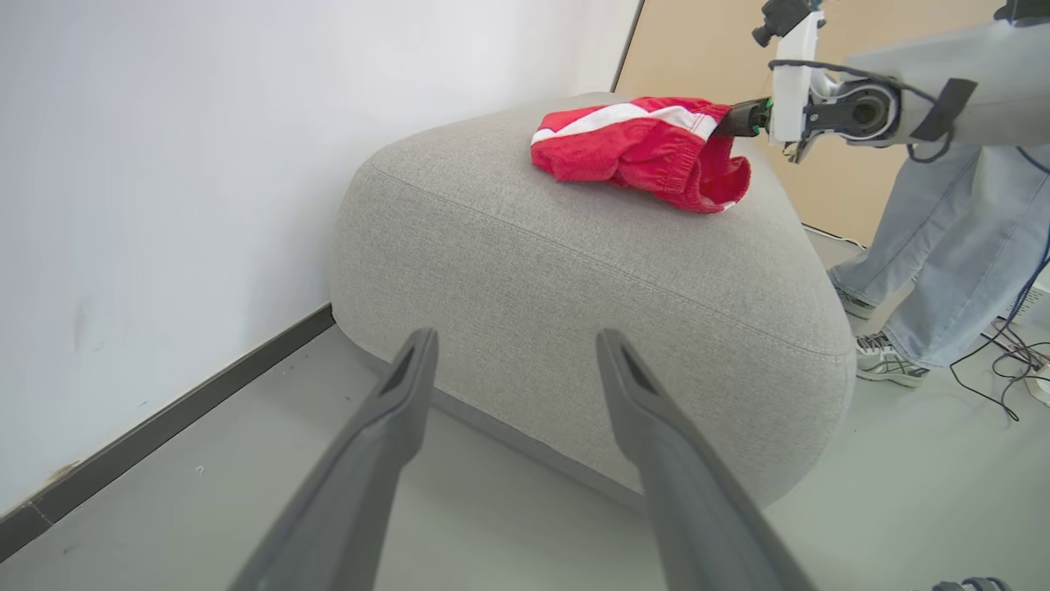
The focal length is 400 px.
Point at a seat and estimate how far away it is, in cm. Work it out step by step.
Position in the image: (575, 272)
Endpoints: (367, 159), (849, 406)
Span in the image = √((849 − 367)² + (406 − 159)²) = 542 px
Physical span ≈ 51.0 cm
Depth = focal length × physical span / span in the image = 400 × 51.0 / 542 = 37.6 cm
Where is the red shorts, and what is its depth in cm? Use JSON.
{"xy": [639, 151], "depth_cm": 37.1}
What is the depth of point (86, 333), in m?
0.336
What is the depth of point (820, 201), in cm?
154.6
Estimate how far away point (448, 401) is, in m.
0.484
